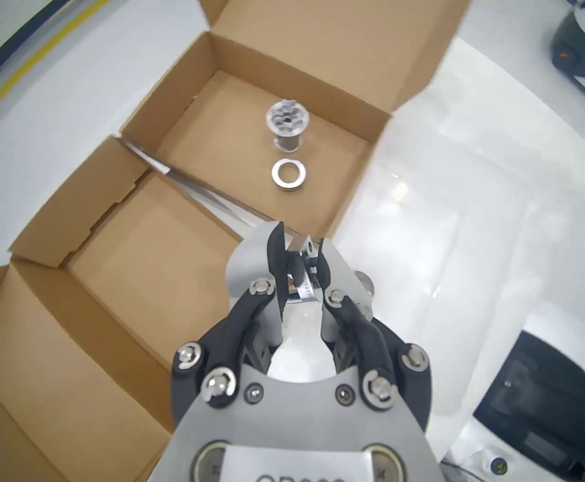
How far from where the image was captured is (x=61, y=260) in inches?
11.80

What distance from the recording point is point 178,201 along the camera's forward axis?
0.33 metres

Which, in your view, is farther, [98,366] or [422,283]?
[422,283]

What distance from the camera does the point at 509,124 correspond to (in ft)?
1.17

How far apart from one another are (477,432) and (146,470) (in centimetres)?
74.3

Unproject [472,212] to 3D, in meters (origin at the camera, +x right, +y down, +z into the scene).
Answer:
(0.295, -0.048, 0.335)

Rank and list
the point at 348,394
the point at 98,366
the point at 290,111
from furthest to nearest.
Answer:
1. the point at 290,111
2. the point at 98,366
3. the point at 348,394

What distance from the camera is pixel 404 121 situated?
1.166 ft

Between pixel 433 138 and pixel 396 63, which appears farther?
pixel 433 138

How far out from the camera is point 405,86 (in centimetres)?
27.8

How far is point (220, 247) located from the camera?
0.32 m

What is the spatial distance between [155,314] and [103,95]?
479 millimetres

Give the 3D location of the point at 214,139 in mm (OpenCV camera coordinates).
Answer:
(-117, -166, 347)

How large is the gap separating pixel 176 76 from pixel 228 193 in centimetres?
18.1

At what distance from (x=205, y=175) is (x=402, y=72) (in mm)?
314

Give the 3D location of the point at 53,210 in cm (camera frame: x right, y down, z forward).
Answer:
(-29.5, -4.1, 25.6)

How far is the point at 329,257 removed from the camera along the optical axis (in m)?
0.11

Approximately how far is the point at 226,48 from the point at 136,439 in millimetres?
530

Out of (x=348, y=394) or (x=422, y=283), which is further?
(x=422, y=283)

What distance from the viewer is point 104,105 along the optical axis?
1.377ft

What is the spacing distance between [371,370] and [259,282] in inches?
2.09

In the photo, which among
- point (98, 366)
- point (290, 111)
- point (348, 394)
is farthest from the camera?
point (290, 111)

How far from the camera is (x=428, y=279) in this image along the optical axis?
0.32m
